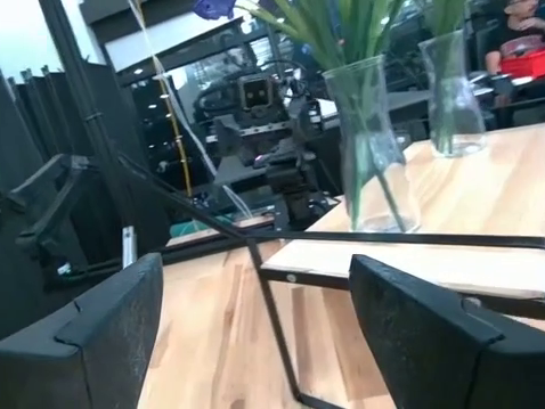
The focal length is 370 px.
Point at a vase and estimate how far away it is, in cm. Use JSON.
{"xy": [383, 210], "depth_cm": 30.5}
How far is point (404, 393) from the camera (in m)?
0.080
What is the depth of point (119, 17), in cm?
331.3
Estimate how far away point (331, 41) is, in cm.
28.0
